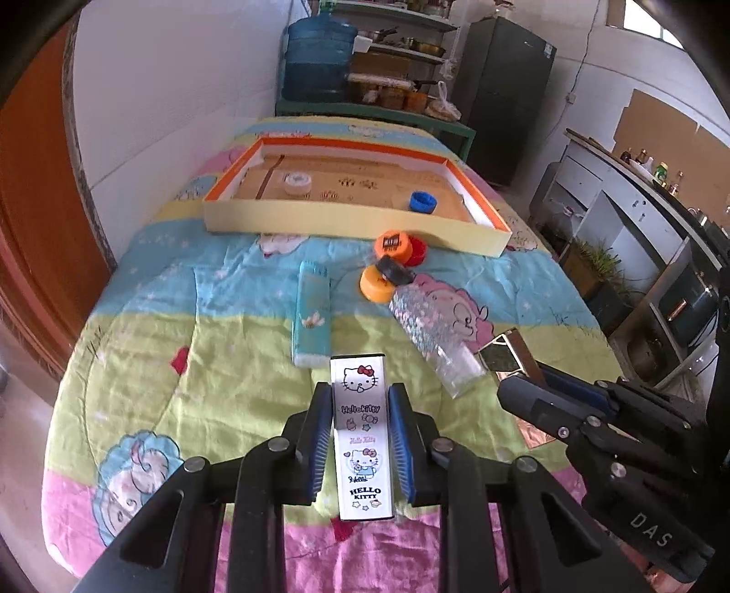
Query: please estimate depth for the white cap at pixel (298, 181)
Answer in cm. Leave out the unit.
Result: 27.4
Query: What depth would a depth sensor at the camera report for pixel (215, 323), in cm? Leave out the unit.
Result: 16.6
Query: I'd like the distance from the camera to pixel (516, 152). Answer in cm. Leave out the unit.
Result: 172.6
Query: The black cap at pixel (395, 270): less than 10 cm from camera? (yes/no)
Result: no
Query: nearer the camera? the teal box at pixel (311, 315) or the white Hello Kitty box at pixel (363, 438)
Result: white Hello Kitty box
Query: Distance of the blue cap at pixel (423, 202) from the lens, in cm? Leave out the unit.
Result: 30.5
